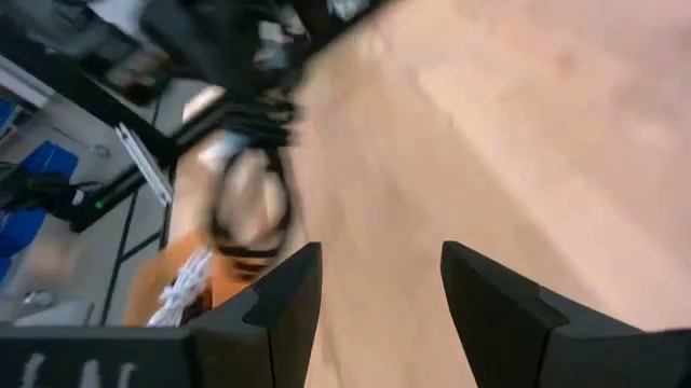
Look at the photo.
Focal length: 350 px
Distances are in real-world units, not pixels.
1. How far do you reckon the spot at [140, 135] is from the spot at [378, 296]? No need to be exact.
500 mm
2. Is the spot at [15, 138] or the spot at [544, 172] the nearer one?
The spot at [544, 172]
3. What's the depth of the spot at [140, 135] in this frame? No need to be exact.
572 mm
